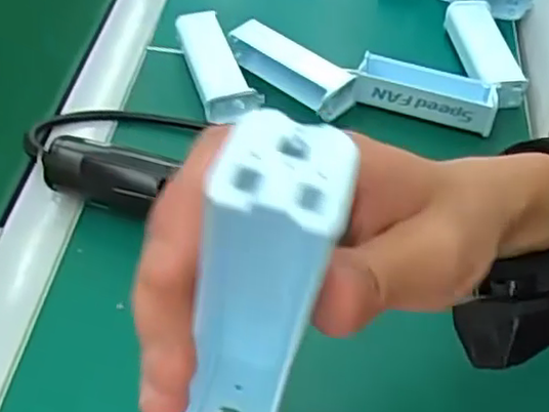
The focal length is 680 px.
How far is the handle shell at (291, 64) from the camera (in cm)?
50.6
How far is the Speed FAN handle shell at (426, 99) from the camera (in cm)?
48.7
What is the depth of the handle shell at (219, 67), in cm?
49.8
